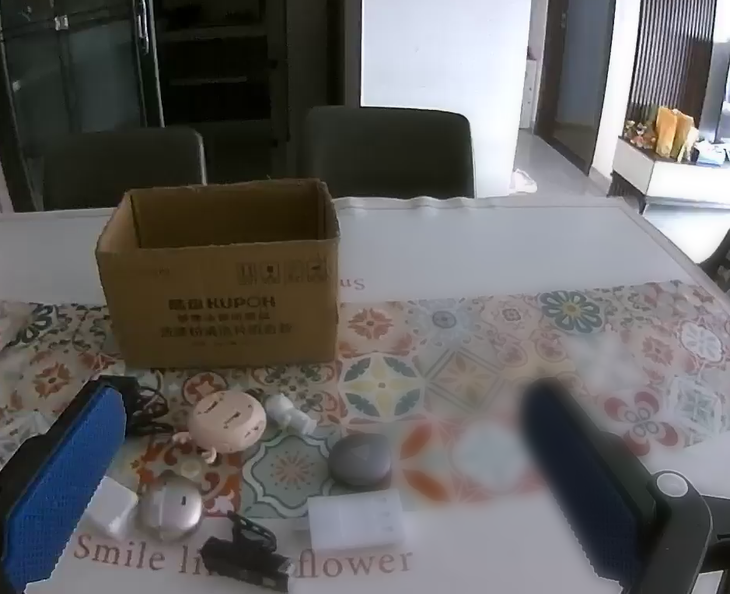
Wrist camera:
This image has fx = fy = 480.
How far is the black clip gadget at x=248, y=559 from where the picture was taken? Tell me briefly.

Depth: 311 millimeters.

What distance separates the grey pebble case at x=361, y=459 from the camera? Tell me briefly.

About 393 millimeters from the camera.

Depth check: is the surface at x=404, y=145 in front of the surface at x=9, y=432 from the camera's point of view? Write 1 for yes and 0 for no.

0

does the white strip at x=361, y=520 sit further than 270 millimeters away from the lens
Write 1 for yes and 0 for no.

1

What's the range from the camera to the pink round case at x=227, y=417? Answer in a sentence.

That's 408 millimeters.

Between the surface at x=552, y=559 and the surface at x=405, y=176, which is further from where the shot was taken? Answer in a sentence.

I'd go with the surface at x=405, y=176.

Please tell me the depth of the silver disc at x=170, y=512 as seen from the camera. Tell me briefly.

Estimated at 332 millimeters.

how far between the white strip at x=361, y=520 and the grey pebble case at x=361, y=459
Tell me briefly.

Looks like 55 millimeters.

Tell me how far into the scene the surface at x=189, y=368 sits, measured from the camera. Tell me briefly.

495 millimeters from the camera.

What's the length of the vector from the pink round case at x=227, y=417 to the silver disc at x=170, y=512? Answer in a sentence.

The distance is about 105 millimeters.

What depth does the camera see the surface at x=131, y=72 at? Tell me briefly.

Roughly 1460 millimeters.

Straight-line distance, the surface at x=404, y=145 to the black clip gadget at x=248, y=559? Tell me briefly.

roughly 867 millimeters

